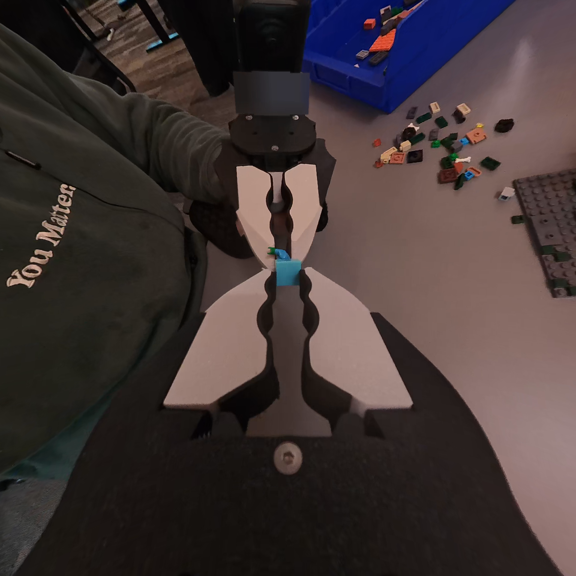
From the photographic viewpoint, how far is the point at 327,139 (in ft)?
1.195

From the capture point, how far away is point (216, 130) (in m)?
0.331

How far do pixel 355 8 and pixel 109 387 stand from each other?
64.7 cm

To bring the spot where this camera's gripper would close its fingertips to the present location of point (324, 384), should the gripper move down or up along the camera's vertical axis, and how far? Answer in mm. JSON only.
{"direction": "down", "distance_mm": 36}

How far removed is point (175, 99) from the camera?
211.5 centimetres

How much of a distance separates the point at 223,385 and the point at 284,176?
0.550 ft

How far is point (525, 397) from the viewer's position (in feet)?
0.641

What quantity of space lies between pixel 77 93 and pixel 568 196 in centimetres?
55.3

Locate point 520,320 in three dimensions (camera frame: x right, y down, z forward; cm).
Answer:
(20.5, 2.8, 21.3)

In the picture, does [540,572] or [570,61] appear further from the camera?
[570,61]

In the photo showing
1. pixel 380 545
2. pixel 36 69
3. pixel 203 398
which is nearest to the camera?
pixel 380 545

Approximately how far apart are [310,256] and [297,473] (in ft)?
0.893

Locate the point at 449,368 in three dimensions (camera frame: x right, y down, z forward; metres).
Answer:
(0.147, 0.073, 0.219)

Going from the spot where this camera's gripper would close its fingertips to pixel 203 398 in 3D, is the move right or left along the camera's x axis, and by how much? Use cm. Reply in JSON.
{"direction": "left", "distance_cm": 2.3}

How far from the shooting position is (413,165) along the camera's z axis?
300 millimetres

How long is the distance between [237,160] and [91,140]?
0.219 m

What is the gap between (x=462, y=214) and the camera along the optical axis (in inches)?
10.25

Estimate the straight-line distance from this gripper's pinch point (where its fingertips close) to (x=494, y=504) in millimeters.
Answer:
117

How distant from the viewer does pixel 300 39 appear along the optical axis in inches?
6.11

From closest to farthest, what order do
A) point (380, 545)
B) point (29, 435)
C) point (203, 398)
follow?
1. point (380, 545)
2. point (203, 398)
3. point (29, 435)

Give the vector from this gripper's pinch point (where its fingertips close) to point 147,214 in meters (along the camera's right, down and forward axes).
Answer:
(-0.178, -0.085, 0.162)

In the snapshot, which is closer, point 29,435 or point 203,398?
point 203,398

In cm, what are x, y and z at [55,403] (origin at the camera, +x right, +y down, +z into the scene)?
(-21.5, 10.7, 22.3)

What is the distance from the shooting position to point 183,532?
40mm

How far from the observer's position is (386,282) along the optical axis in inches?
10.40

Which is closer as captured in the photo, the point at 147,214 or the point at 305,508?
the point at 305,508

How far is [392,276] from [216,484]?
0.257 m
